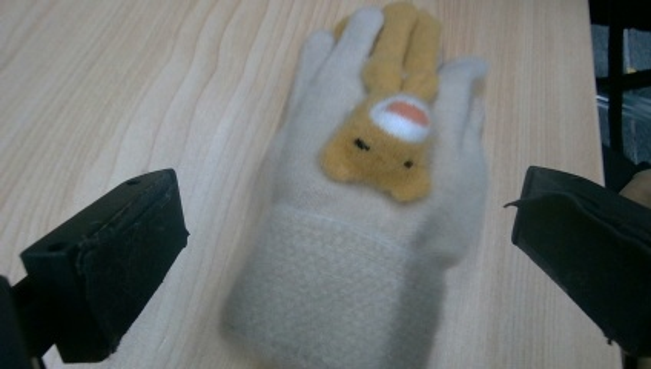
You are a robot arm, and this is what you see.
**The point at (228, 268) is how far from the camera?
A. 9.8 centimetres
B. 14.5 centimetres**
B. 14.5 centimetres

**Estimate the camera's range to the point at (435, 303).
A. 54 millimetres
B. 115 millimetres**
B. 115 millimetres

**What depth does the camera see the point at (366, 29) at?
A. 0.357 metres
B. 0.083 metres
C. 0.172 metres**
C. 0.172 metres

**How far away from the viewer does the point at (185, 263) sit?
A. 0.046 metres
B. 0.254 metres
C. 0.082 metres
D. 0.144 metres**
D. 0.144 metres

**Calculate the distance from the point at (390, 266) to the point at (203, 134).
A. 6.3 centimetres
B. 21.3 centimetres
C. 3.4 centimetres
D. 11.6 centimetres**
D. 11.6 centimetres

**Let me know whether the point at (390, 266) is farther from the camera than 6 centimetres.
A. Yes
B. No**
A. Yes

